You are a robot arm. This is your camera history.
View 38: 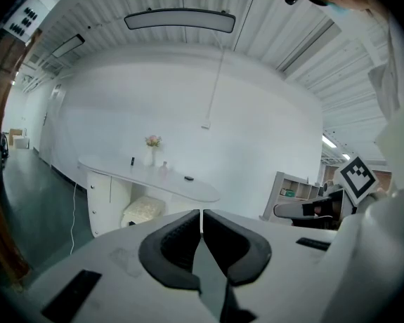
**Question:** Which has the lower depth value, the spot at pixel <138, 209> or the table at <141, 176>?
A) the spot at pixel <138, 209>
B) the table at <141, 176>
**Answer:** B)

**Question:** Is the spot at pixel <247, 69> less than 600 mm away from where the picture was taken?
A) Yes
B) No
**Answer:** B)

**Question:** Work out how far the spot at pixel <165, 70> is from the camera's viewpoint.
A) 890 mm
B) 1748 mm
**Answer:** A)

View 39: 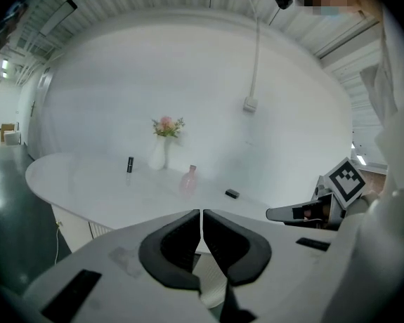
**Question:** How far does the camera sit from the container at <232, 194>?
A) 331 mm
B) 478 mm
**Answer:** B)

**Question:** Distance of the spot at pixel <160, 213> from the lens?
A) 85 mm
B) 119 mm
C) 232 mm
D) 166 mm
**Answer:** C)

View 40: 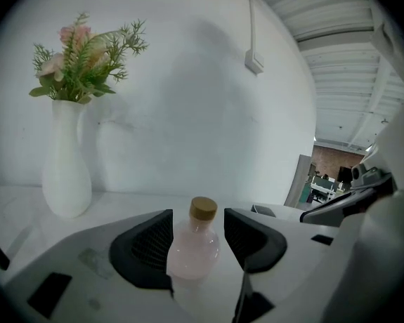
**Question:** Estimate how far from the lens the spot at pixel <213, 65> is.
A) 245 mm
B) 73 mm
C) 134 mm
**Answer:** A)

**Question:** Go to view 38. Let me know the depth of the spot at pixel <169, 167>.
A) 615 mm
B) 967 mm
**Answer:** B)

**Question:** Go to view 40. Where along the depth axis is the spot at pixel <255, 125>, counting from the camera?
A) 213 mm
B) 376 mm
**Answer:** B)

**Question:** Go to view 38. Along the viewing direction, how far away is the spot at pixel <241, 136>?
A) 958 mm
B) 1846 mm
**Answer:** A)

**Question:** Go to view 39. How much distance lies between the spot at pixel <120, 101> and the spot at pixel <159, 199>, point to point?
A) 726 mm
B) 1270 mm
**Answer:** A)

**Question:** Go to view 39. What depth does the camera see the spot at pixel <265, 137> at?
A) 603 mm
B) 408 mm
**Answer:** A)

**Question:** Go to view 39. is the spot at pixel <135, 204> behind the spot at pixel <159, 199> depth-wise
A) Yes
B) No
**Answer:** B)

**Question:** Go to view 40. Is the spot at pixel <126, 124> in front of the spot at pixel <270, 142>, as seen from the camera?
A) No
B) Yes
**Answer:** B)

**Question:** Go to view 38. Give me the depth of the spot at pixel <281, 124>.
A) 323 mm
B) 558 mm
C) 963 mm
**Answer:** C)

